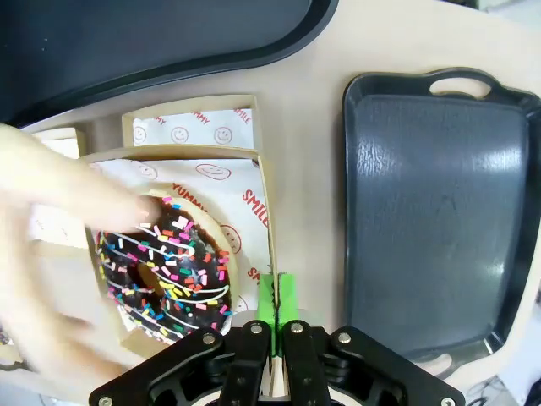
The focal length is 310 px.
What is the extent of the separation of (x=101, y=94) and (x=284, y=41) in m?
0.20

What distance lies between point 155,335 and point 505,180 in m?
0.41

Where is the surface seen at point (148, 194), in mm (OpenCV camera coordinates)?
(-64, -8, 149)

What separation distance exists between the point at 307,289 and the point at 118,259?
9.29 inches

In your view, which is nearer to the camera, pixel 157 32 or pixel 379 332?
pixel 157 32

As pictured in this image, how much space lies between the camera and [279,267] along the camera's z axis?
338mm

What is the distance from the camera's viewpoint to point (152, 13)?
25.7 cm

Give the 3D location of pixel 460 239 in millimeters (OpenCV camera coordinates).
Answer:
(231, 36, 326)

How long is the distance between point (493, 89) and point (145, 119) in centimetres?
38.3

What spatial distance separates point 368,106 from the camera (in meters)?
0.28

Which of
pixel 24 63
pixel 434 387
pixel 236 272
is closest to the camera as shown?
pixel 434 387

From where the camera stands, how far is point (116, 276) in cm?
16.3

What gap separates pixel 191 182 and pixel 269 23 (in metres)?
0.21

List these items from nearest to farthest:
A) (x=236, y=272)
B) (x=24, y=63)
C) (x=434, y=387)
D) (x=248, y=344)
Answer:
(x=434, y=387) → (x=248, y=344) → (x=236, y=272) → (x=24, y=63)

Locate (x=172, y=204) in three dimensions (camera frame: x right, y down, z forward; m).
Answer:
(-0.050, -0.003, 0.147)

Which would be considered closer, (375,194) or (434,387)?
(434,387)

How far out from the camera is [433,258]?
33.1 centimetres

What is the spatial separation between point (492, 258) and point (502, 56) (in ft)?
0.87

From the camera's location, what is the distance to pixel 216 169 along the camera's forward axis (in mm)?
142

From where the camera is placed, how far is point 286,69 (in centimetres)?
28.0

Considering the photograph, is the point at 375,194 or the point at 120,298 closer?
the point at 120,298

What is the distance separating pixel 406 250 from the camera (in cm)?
32.7

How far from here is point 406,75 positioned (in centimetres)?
25.7
